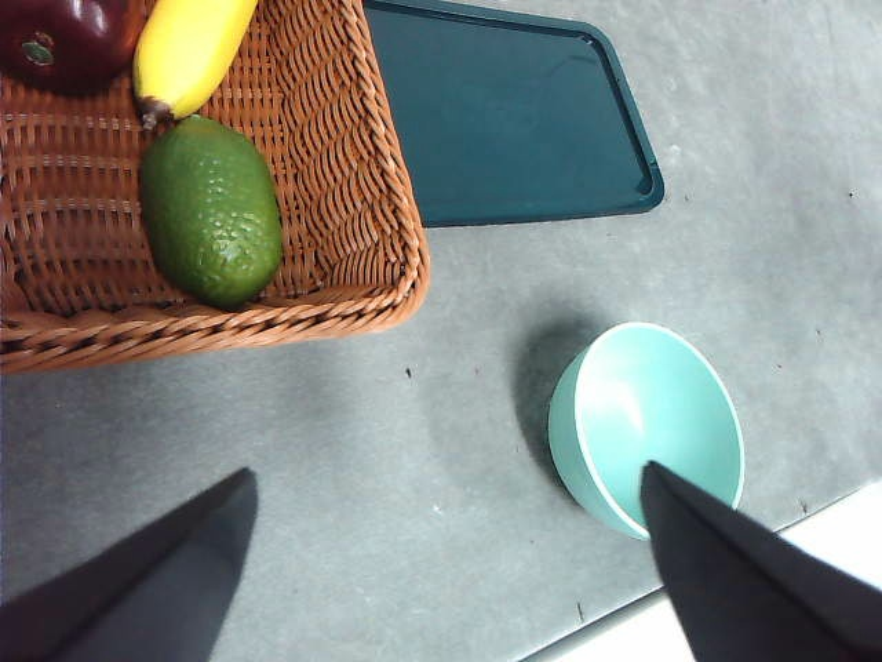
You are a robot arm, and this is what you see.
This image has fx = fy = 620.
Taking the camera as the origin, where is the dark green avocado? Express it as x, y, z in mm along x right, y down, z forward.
(-96, -49, 251)
